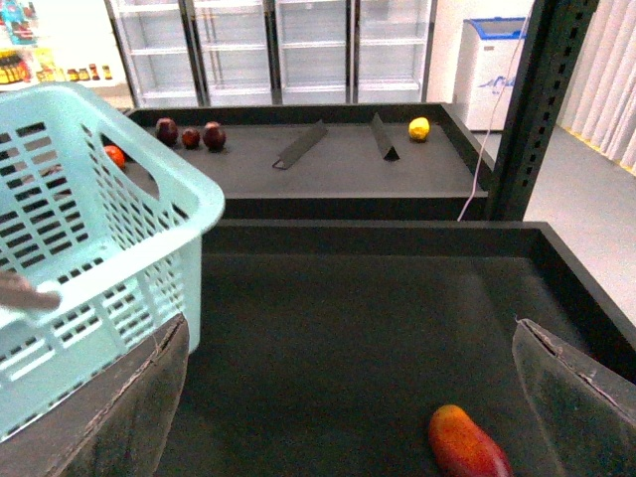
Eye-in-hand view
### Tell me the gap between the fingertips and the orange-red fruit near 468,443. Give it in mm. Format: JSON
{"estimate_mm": 420}

